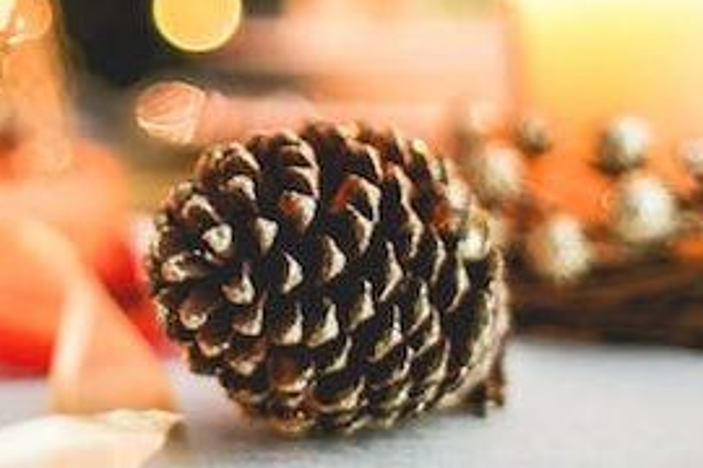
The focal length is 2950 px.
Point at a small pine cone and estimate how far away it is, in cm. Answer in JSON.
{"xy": [331, 279], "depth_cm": 43.1}
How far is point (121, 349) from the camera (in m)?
0.448
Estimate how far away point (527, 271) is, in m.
0.508
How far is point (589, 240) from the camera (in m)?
0.505
